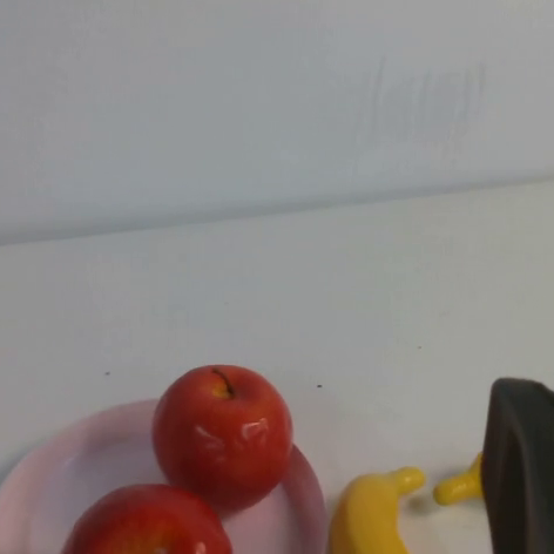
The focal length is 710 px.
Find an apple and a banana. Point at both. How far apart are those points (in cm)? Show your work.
Apple: at (222, 419), depth ≈ 36.9 cm
Banana: at (365, 518), depth ≈ 36.3 cm
Offset across the image ≈ 8.8 cm
Depth offset = 36.9 − 36.3 = 0.6 cm
Distance = √(offset across the image² + depth offset²) = √(8.8² + 0.6²) = 8.8 cm
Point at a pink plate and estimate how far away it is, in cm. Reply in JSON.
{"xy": [99, 454], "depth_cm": 44.7}
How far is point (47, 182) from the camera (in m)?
0.65
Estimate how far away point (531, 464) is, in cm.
8.4
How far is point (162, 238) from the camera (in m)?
0.69
